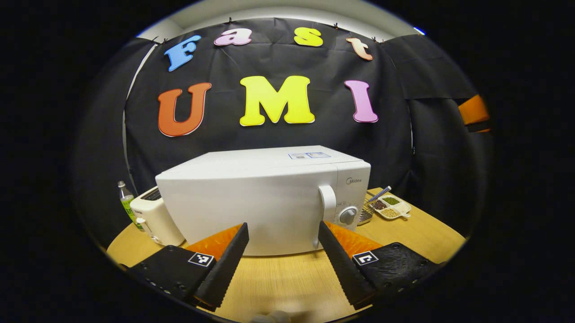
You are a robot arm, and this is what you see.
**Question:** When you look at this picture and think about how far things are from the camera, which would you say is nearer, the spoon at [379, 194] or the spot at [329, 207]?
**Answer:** The spot at [329, 207].

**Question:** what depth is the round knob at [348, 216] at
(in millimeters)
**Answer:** Approx. 252 mm.

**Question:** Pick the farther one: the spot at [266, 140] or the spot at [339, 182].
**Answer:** The spot at [266, 140].

